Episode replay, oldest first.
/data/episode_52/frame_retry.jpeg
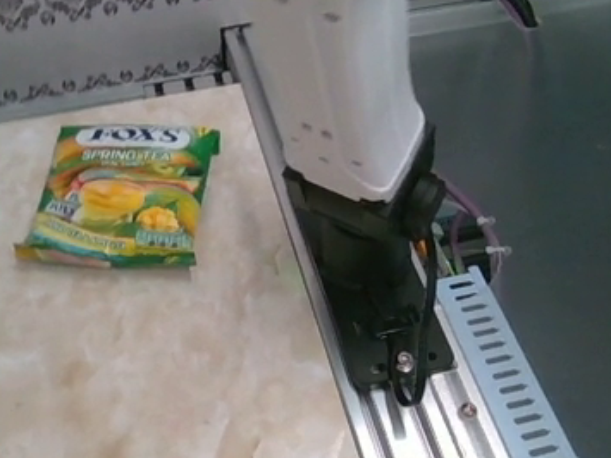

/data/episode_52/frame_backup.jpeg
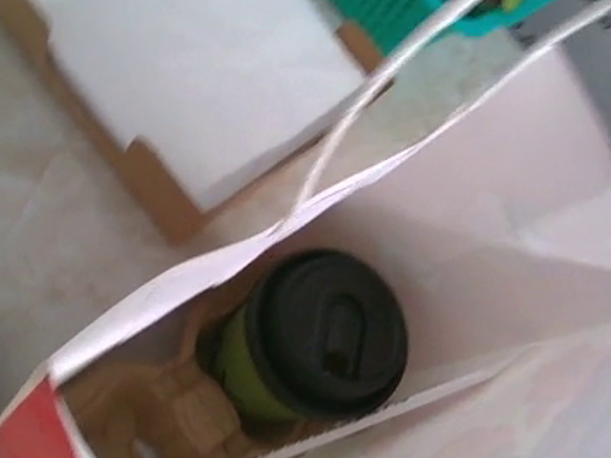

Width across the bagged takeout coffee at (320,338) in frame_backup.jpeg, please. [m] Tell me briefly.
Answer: Looks like 0.106 m.
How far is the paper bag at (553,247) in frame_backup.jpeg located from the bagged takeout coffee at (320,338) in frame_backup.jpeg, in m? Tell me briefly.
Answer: It's about 0.113 m.
